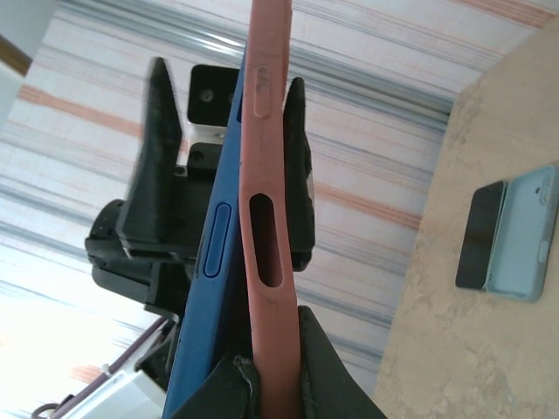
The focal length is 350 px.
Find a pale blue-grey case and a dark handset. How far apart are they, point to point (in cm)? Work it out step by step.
Pale blue-grey case: pixel (527, 235), depth: about 37.6 cm
Dark handset: pixel (480, 236), depth: about 45.5 cm
Offset across the image: about 0.9 cm
Depth offset = 45.5 - 37.6 = 7.9 cm
Straight-line distance = sqrt(offset across the image^2 + depth offset^2) = sqrt(0.9^2 + 7.9^2) = 8.0 cm
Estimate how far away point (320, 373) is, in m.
0.063
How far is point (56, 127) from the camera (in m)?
0.776
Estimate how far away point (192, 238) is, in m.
0.174
